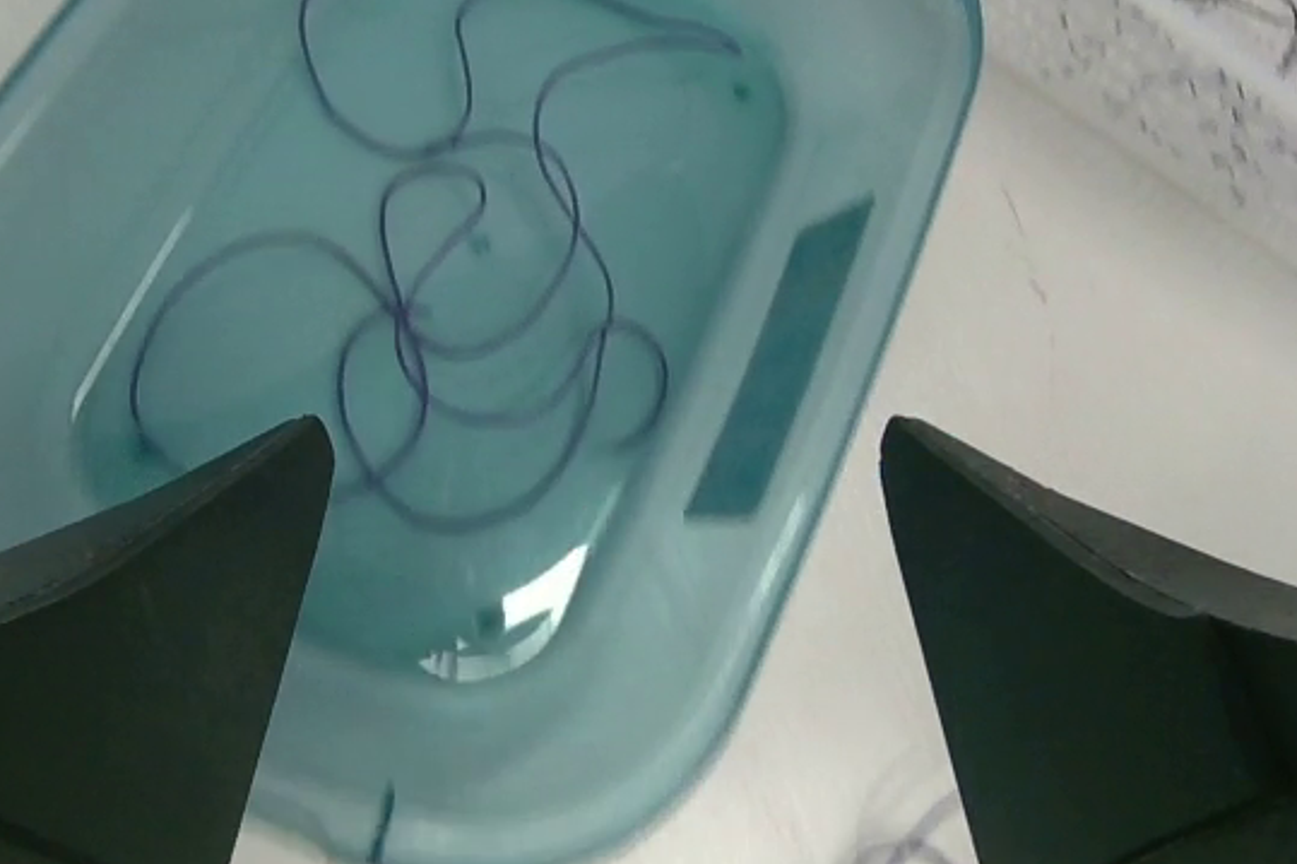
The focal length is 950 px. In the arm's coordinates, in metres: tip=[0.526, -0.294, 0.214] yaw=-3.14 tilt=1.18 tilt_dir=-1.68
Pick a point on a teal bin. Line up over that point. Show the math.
Teal bin: at (496, 123)
Going straight down, the gripper lands at: (469, 528)
Gap right in the picture ~ 0.003 m
Gap up in the picture ~ 0.154 m
Picture right, in the arm's axes = (cos(yaw), sin(yaw)) = (cos(-3.14), sin(-3.14)) = (-1.000, -0.002)
Picture up, in the arm's axes = (-sin(yaw), cos(yaw)) = (0.002, -1.000)
Move = gap right * picture right + gap up * picture up = 0.003 * (-1.000, -0.002) + 0.154 * (0.002, -1.000) = (-0.003, -0.154) m
Goal = tip + move = (0.526, -0.294) + (-0.003, -0.154) = (0.523, -0.448) m
Length of the move = sqrt((-0.003)**2 + (-0.154)**2) = 0.154 m
Lined up before the move (within 0.02 m)? 0.154 >= 0.02, so no
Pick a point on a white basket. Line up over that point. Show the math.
White basket: at (1180, 83)
Going straight down, the gripper lands at: (469, 528)
Gap right in the picture ~ 0.259 m
Gap up in the picture ~ 0.169 m
Picture right, in the arm's axes = (cos(yaw), sin(yaw)) = (cos(-3.14), sin(-3.14)) = (-1.000, -0.002)
Picture up, in the arm's axes = (-sin(yaw), cos(yaw)) = (0.002, -1.000)
Move = gap right * picture right + gap up * picture up = 0.259 * (-1.000, -0.002) + 0.169 * (0.002, -1.000) = (-0.259, -0.170) m
Goal = tip + move = (0.526, -0.294) + (-0.259, -0.170) = (0.267, -0.464) m
Length of the move = sqrt((-0.259)**2 + (-0.170)**2) = 0.310 m
Lined up before the move (within 0.02 m)? 0.310 >= 0.02, so no
